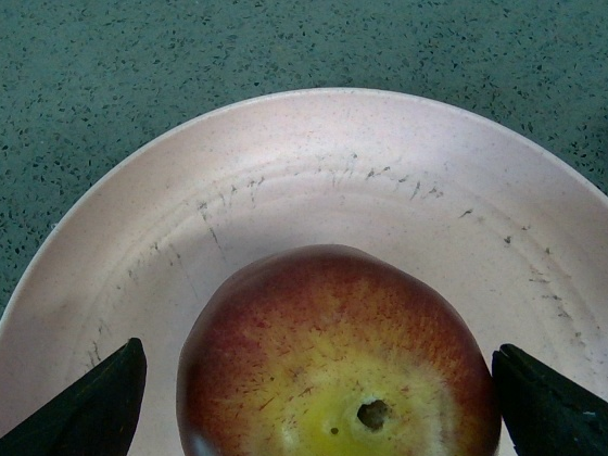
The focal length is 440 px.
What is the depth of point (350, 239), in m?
0.167
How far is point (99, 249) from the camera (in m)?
0.152
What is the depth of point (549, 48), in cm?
19.9
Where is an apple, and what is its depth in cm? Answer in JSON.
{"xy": [338, 401], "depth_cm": 8.1}
